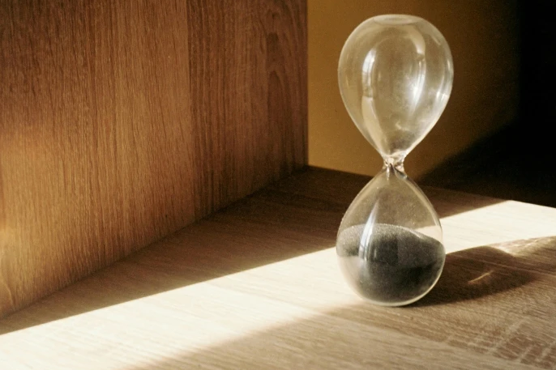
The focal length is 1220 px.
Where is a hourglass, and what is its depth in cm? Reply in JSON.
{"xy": [394, 126], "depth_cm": 62.3}
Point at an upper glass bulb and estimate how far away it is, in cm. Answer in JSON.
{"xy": [395, 81], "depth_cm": 61.2}
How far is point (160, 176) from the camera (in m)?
0.747
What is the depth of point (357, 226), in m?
0.651
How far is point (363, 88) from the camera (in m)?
0.620
